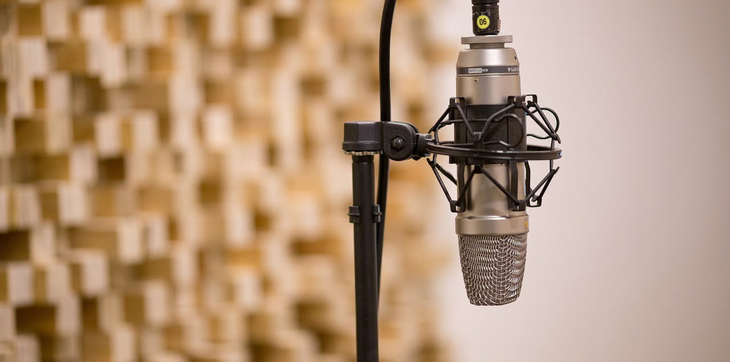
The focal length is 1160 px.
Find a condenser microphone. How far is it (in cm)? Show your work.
Pixel: (485, 196)
Edge pixels: (478, 12), (493, 304)
Size in pixels = sqrt((493 - 478)^2 + (304 - 12)^2) = 292 px
Actual size: about 22.4 cm
Distance = focal length * actual size / size in pixels = 1160 * 22.4 / 292 = 89.0 cm
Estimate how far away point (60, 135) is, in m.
1.214
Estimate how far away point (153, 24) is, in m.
1.298
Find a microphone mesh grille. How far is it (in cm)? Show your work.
Pixel: (493, 267)
Edge pixels: (490, 305), (495, 236)
Size in pixels = sqrt((495 - 490)^2 + (305 - 236)^2) = 69 px
Actual size: about 5.4 cm
Distance = focal length * actual size / size in pixels = 1160 * 5.4 / 69 = 90.8 cm
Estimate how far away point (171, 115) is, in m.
1.335
